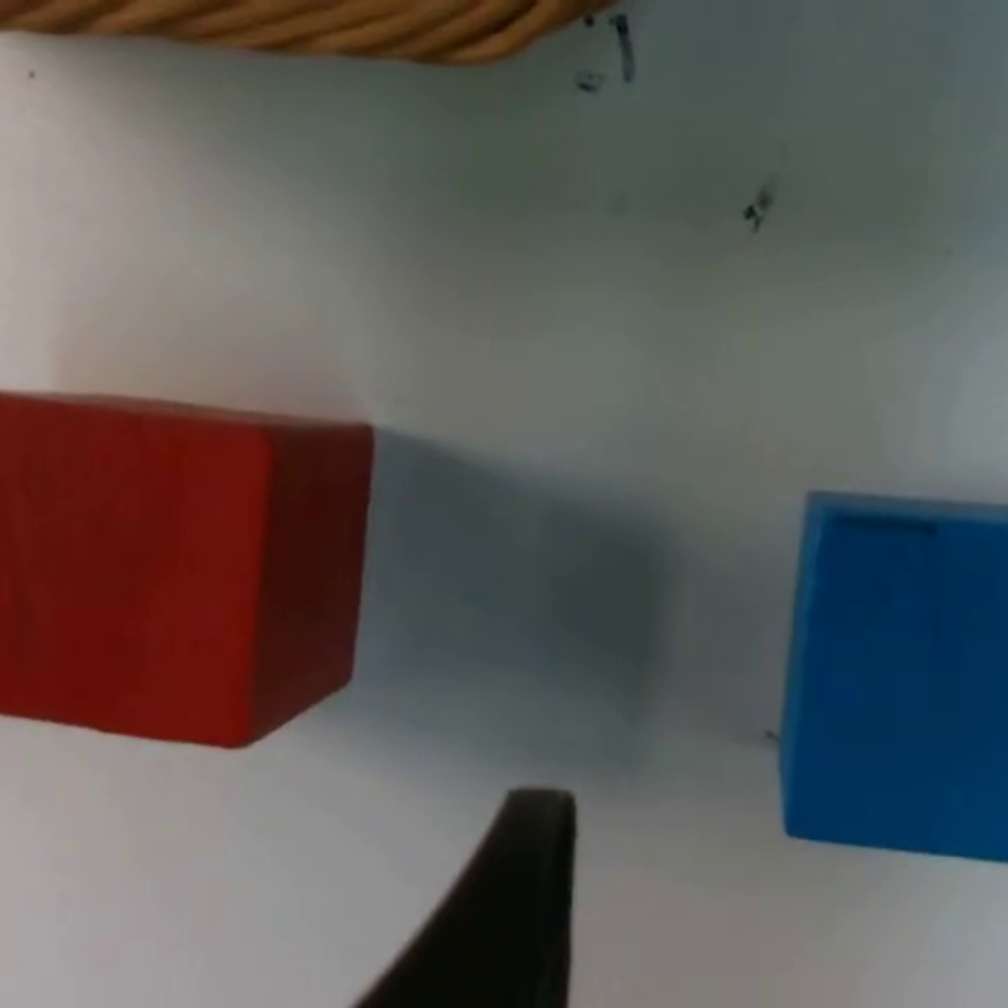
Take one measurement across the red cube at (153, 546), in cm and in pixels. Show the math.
Real span ≈ 5.0 cm
Edges: (136, 736), (166, 403)
Apparent span = sqrt((166 - 136)^2 + (736 - 403)^2) = 334 px
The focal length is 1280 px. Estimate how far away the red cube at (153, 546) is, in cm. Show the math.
Distance = focal length * real span / apparent span = 1280 * 5.0 / 334 = 19.2 cm
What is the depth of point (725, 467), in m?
0.229
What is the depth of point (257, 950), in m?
0.247
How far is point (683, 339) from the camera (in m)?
0.228
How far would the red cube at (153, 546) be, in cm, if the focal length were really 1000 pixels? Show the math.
Distance = focal length * real span / apparent span = 1000 * 5.0 / 334 = 15.0 cm
